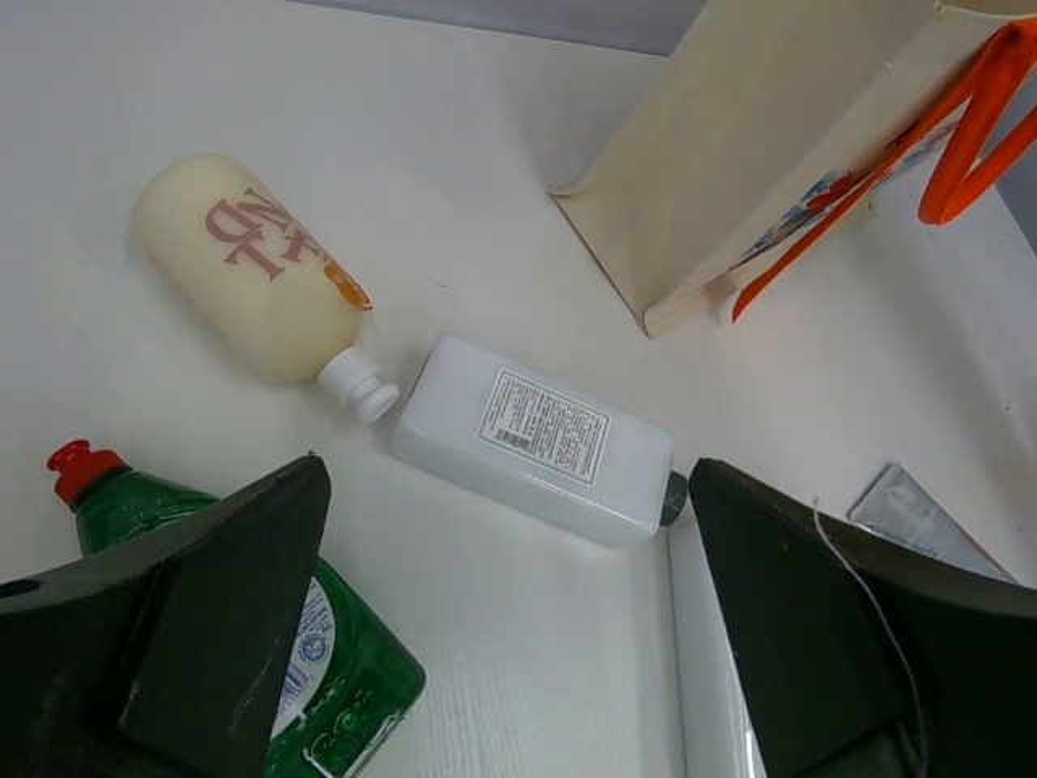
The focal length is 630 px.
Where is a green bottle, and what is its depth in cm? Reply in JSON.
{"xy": [349, 683], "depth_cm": 28.2}
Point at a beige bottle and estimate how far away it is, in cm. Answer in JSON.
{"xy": [261, 268], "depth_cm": 32.4}
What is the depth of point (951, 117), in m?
0.371
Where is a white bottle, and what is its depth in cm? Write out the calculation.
Position in the image: (535, 440)
Opposite edges: (411, 390), (663, 502)
Size in pixels = sqrt((663 - 411)^2 + (502 - 390)^2) = 276 px
Physical size: about 16.2 cm
Distance from the camera = focal length * physical size / size in pixels = 630 * 16.2 / 276 = 37.0 cm
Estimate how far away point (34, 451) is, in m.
0.323
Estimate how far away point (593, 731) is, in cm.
35.2
